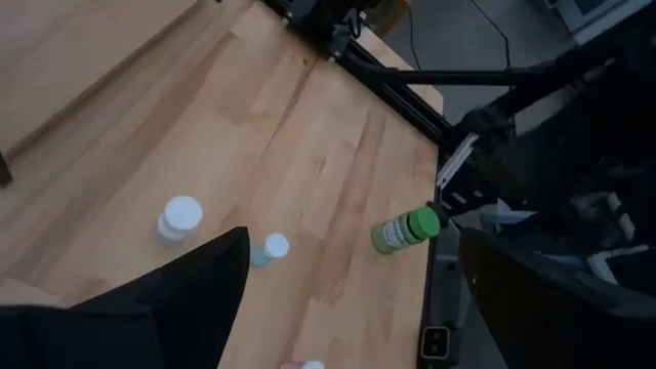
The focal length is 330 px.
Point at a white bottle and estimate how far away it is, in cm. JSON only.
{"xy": [178, 220], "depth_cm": 30.1}
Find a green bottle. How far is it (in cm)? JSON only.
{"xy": [413, 227], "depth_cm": 46.0}
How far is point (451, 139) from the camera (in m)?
0.729
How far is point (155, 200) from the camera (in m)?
0.360
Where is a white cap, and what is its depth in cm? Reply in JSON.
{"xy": [277, 245], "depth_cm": 35.4}
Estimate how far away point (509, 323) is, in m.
0.083
